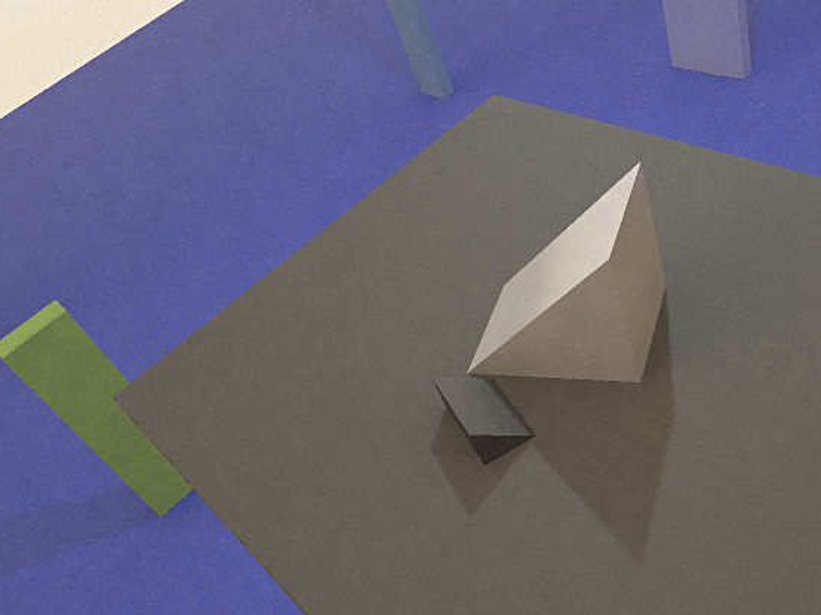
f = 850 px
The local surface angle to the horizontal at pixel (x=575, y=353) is 90°.
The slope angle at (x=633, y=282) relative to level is 90°.
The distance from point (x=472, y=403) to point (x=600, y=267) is 15.1cm.
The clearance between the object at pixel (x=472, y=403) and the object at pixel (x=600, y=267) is 0.5cm.
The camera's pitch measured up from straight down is 52°.
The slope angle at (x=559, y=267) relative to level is 41°.
